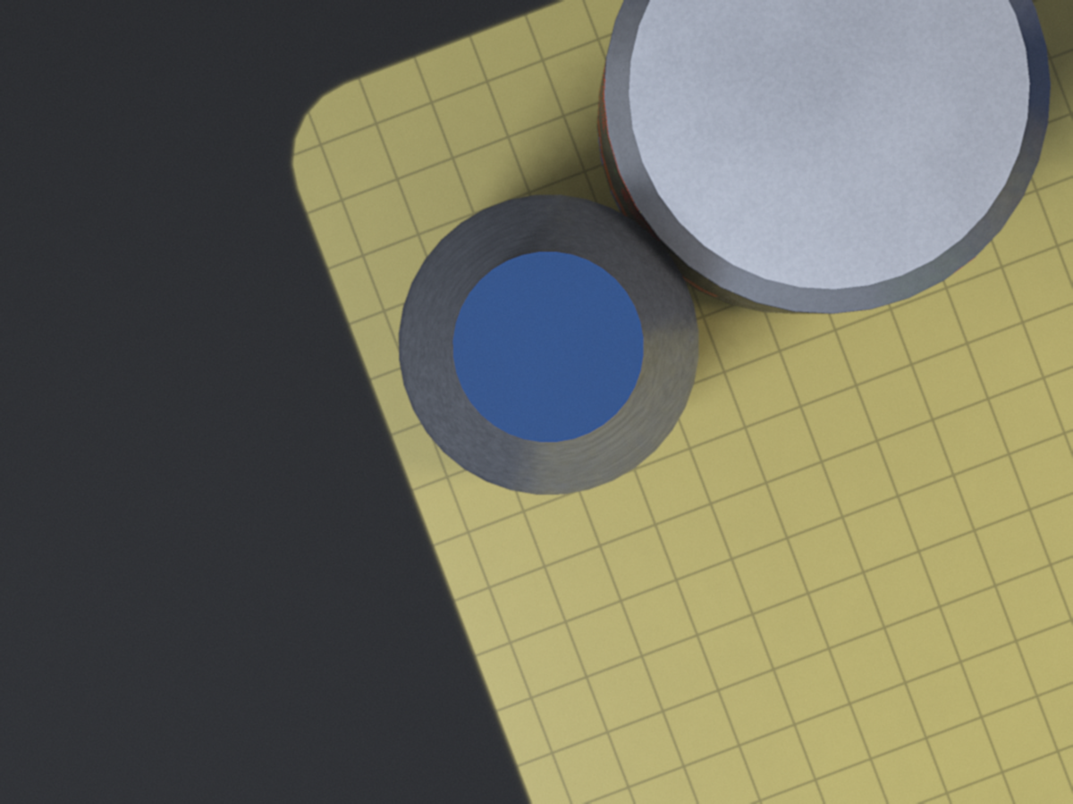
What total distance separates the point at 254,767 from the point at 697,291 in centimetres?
85.5

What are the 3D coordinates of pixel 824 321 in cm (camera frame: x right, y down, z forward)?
(5.6, -1.6, 75.2)

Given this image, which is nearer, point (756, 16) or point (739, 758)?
point (756, 16)

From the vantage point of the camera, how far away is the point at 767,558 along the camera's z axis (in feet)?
2.47

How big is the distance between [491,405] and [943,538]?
0.549 ft

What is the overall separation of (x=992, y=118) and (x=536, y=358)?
90 mm

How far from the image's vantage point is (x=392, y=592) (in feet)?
5.17

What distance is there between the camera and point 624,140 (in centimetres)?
64.3

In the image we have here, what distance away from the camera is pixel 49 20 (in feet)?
5.16

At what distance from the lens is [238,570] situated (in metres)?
1.58

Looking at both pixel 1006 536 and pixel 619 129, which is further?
pixel 1006 536

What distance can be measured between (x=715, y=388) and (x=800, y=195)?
116 millimetres

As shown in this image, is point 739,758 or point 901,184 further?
point 739,758

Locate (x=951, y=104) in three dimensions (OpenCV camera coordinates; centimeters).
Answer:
(6.8, -4.9, 64.1)

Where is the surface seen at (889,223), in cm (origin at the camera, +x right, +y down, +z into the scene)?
(5.8, -2.9, 64.2)

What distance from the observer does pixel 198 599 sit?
157.6 centimetres

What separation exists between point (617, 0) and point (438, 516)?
0.346ft

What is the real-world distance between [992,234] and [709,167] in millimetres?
48

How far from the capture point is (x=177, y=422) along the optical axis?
157.5 cm

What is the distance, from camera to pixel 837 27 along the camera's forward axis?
64.1 cm

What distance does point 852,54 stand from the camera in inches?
25.24
